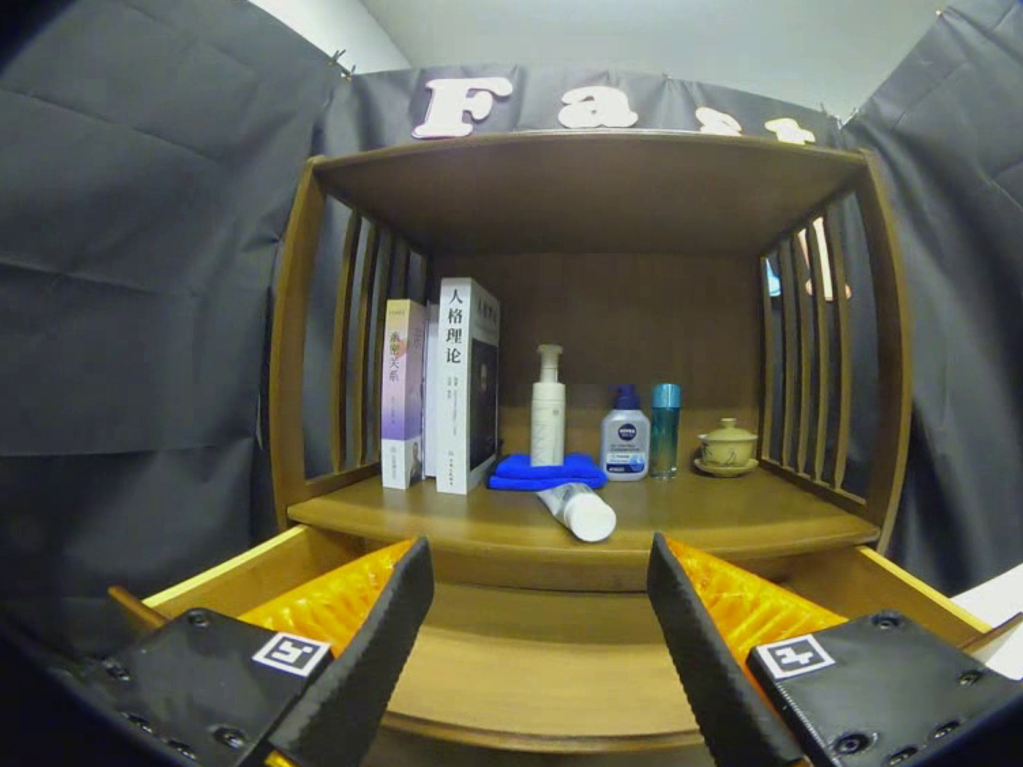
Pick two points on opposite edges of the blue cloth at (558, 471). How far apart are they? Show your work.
Physical span ≈ 12.8 cm
Opposite edges: (492, 473), (602, 471)
Span in pixels = √((602 − 492)² + (473 − 471)²) = 110 px
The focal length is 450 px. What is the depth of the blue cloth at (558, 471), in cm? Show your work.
Distance from the camera = focal length × physical span / span in pixels = 450 × 12.8 / 110 = 52.4 cm
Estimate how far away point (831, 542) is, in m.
0.289
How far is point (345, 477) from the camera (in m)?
0.454
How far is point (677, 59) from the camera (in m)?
1.333
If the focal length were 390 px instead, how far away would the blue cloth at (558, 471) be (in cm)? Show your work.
Distance from the camera = focal length × physical span / span in pixels = 390 × 12.8 / 110 = 45.4 cm
